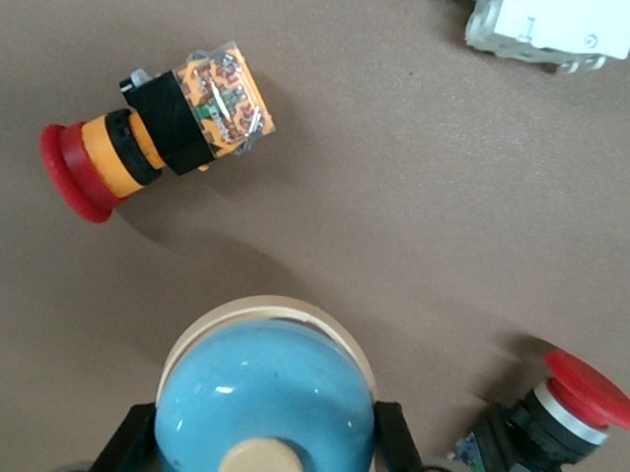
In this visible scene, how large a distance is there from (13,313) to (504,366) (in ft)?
0.69

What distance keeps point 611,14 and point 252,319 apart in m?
0.14

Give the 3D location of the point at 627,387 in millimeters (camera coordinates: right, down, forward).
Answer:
(134, 65, 231)

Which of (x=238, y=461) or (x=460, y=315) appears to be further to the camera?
(x=460, y=315)

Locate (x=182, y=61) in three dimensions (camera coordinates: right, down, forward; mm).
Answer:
(-50, -66, 198)

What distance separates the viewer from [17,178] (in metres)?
0.21

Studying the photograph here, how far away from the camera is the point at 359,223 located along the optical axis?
0.21 m

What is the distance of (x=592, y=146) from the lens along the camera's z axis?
20.6 cm

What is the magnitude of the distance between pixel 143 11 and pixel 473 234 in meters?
0.15

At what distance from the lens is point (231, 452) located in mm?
123

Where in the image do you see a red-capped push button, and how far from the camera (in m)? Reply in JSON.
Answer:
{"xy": [552, 425], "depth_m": 0.197}

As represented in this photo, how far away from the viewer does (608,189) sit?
0.21 metres

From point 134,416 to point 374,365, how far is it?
11.2 centimetres

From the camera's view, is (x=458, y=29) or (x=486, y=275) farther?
(x=486, y=275)

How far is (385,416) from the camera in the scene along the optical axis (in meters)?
0.14

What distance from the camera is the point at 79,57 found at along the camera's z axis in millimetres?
198

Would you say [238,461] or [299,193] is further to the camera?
[299,193]

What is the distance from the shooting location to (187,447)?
128 mm
